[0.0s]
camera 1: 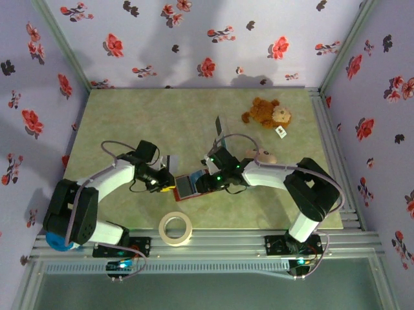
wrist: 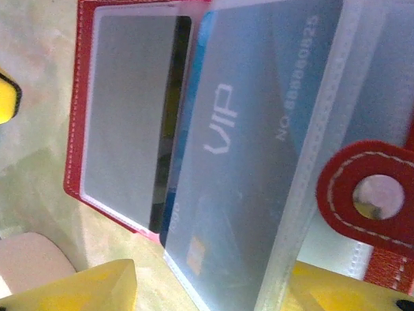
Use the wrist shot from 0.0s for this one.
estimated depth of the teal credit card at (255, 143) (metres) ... 0.08
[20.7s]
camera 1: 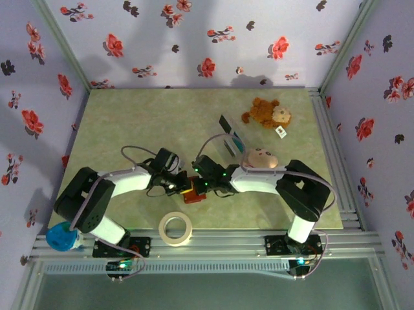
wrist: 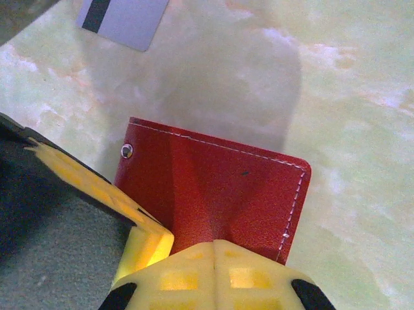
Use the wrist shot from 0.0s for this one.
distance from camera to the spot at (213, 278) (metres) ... 0.09
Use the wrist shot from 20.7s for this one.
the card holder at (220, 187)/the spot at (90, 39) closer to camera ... card holder at (220, 187)
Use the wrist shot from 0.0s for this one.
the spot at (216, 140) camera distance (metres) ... 0.09
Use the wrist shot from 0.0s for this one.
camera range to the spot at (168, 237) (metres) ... 0.11
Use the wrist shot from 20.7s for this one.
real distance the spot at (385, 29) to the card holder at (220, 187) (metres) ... 0.09
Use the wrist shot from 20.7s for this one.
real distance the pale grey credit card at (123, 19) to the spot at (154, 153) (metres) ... 0.08
